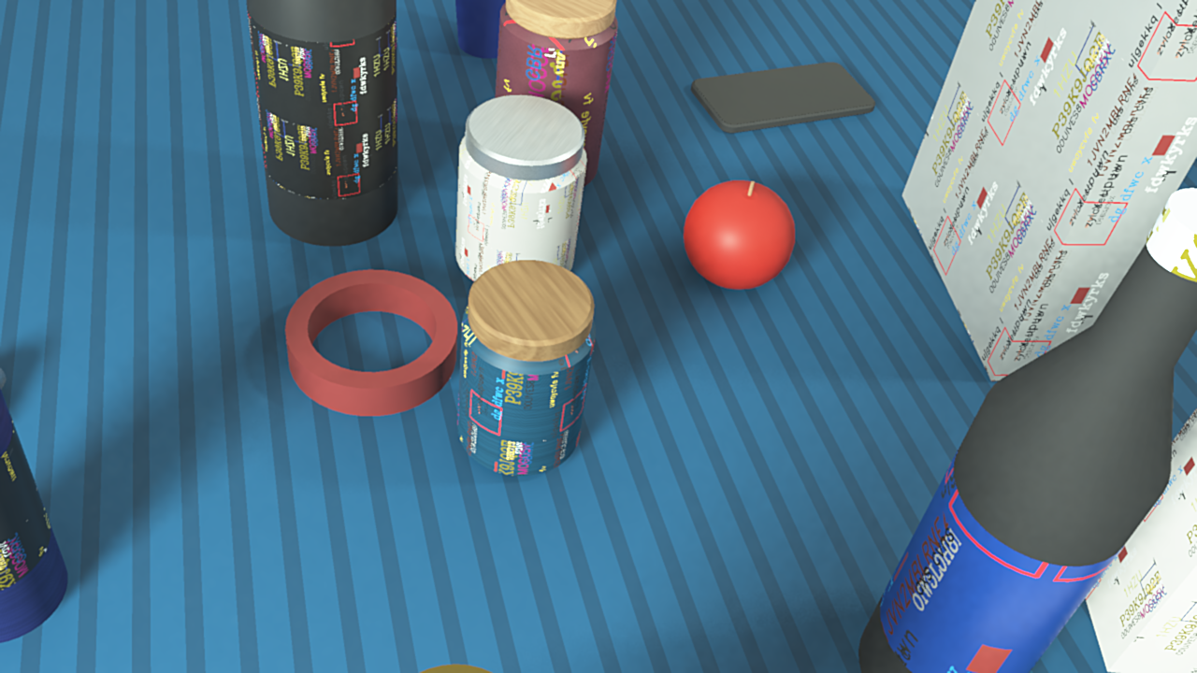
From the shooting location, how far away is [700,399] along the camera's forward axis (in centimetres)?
71.5

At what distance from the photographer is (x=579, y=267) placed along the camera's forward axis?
31.06 inches

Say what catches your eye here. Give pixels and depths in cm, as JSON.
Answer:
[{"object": "phone", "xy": [781, 96], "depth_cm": 95.7}, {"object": "jar", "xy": [519, 184], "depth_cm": 69.5}]

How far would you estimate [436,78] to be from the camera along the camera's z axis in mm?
932

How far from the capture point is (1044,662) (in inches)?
23.98

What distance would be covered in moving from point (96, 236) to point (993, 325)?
0.588 m

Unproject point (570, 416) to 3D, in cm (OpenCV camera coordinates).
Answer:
(-1.5, 4.4, 63.2)

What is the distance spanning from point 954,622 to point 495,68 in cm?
61.1

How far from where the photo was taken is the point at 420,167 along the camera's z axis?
0.847 meters

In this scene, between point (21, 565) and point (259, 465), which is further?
point (259, 465)

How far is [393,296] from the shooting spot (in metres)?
0.727

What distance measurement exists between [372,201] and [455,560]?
0.269 m

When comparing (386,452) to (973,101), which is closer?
(386,452)

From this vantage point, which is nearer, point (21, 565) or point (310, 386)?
point (21, 565)

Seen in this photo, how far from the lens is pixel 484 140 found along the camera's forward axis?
0.695 metres

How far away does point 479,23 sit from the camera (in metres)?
0.936

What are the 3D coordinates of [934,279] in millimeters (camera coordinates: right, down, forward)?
(240, -40, 824)

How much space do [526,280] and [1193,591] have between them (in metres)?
0.361
